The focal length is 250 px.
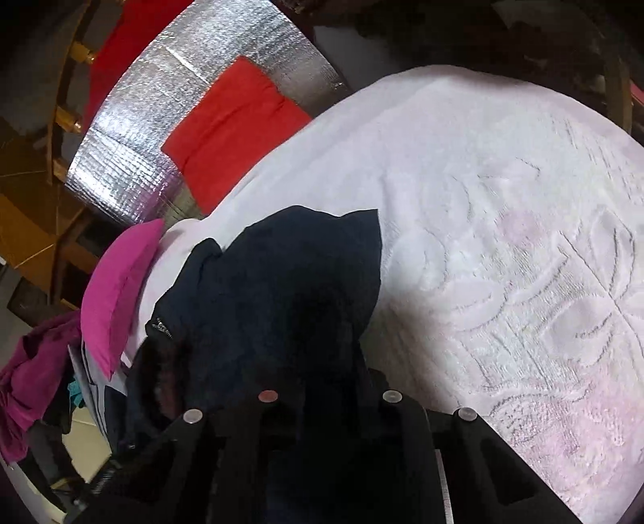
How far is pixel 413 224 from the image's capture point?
0.19 meters

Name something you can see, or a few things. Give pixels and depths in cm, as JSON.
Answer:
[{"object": "white embossed bedspread", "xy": [502, 225], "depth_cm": 14.3}]

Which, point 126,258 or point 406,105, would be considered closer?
point 406,105

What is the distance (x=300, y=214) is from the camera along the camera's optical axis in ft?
0.63

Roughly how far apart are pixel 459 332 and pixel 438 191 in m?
0.12

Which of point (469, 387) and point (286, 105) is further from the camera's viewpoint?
point (286, 105)

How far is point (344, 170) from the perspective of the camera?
288mm

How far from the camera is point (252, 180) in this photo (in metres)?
0.49

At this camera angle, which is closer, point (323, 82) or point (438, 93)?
point (438, 93)

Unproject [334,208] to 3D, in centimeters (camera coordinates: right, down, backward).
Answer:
(1.0, -8.1, -26.3)

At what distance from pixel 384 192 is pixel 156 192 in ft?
3.06

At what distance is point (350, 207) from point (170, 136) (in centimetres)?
79.8

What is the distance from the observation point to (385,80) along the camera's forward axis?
15.57 inches

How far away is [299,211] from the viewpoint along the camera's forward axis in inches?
7.72

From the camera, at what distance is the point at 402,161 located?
233 mm

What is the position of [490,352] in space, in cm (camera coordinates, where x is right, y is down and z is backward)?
(9.7, 4.1, -11.8)

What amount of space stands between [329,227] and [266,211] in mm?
231

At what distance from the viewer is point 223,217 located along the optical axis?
49.5 cm
